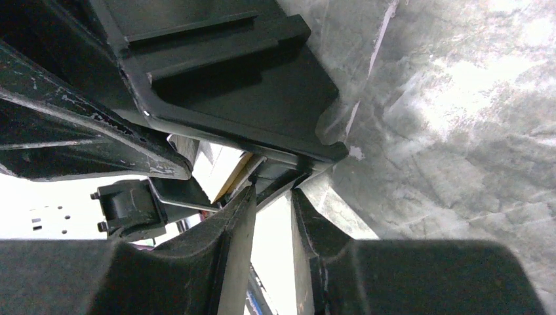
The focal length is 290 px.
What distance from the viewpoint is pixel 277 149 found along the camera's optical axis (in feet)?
0.343

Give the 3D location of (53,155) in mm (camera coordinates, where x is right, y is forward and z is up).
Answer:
(-110, 135, 0)

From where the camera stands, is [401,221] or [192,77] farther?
[401,221]

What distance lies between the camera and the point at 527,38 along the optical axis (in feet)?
0.220

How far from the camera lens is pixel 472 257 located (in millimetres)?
32

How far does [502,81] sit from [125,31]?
0.369ft

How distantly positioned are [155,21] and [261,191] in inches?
4.04

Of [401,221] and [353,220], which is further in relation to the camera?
[353,220]

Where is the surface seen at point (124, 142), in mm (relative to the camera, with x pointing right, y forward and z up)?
(-66, 118, 6)

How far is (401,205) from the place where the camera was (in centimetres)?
11.5

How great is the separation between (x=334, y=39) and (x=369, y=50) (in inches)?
0.79

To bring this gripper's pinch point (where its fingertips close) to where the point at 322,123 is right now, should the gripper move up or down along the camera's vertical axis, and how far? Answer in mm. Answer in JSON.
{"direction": "up", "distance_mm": 35}

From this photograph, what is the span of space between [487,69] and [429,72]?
0.055 feet

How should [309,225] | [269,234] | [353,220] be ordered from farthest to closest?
[269,234], [353,220], [309,225]

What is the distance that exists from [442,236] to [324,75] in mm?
81

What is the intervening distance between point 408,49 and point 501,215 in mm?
58

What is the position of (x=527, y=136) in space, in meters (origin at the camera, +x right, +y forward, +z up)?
(0.063, 0.072, 0.005)

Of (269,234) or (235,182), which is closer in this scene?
(235,182)

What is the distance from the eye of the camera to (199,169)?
0.163m

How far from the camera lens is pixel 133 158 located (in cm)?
13.0

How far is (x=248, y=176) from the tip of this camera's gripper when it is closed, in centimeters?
1.7

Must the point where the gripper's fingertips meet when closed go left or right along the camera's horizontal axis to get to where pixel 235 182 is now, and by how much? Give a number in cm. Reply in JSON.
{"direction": "left", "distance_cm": 2.2}

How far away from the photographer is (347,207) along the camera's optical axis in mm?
147

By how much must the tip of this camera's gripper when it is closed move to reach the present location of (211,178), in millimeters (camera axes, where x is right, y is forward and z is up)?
(-35, 12, 6)

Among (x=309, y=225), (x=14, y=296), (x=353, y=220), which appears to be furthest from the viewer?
(x=353, y=220)

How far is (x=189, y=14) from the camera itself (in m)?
0.107

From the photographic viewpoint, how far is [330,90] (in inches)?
4.99
